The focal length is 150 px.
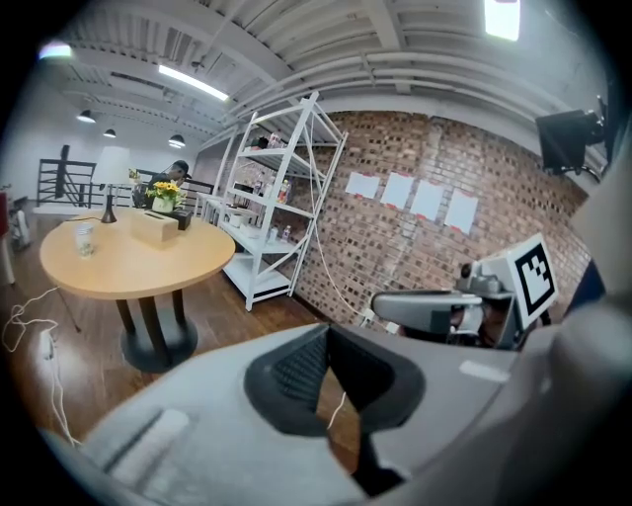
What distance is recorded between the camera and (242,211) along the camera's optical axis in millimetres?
1808

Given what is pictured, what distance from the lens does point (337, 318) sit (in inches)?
55.50

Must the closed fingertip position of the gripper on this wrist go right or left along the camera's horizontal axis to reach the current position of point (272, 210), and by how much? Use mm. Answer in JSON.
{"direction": "left", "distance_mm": 373}

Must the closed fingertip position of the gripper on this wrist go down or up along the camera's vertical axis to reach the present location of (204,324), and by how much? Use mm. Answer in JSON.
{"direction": "down", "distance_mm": 491}

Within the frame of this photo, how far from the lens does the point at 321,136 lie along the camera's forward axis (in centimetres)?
130.4

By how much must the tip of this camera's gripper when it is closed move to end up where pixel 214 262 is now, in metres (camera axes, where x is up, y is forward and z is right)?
(0.017, 0.393, -0.421)

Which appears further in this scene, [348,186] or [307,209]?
[307,209]

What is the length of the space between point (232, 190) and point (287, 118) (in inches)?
35.61

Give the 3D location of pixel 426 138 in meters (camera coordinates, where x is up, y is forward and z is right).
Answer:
(0.993, 0.943, 0.903)

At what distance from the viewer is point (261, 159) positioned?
1.377 meters

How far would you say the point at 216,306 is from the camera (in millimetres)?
1110

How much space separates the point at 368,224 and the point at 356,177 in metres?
0.477

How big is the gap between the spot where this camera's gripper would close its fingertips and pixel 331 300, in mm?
1404

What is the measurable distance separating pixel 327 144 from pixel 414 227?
1219mm

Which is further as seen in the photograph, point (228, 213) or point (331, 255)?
point (228, 213)

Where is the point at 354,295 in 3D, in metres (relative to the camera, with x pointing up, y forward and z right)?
(-0.385, 1.322, 0.295)

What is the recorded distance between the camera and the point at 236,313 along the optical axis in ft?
3.763

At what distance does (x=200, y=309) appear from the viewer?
0.998 meters

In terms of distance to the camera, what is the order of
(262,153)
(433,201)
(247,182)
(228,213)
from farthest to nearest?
(247,182)
(228,213)
(262,153)
(433,201)

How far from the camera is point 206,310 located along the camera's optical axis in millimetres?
1021

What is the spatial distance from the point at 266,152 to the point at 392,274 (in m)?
1.471

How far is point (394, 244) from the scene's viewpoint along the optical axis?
3.743ft

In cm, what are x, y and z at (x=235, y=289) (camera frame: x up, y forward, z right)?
(-38.8, 144.9, -92.8)

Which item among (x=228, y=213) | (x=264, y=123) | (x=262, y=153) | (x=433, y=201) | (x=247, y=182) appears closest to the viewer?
(x=433, y=201)

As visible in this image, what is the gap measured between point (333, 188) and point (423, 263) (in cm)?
107.2

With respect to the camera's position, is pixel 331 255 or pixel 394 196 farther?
pixel 331 255

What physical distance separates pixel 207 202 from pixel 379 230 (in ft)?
8.035
